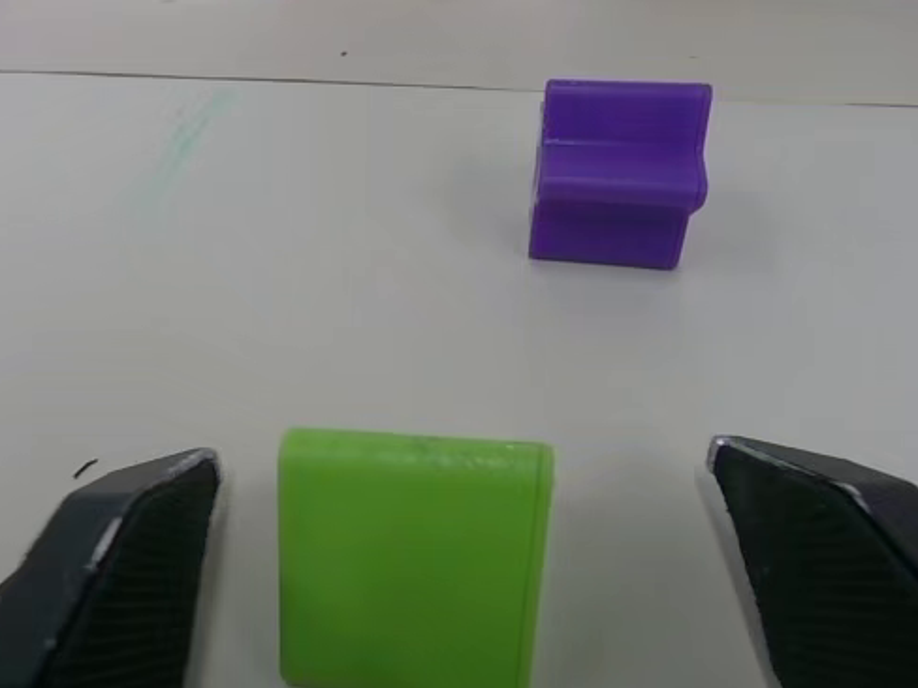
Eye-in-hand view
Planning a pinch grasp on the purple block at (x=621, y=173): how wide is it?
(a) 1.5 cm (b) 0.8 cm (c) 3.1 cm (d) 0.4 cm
(c)

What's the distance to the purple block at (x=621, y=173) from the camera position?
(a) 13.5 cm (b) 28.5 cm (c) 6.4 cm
(a)

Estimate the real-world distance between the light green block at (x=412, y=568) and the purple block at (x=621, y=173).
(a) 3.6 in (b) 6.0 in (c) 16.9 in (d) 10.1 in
(a)

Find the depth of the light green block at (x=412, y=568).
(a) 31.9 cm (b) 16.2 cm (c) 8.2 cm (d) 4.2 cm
(c)

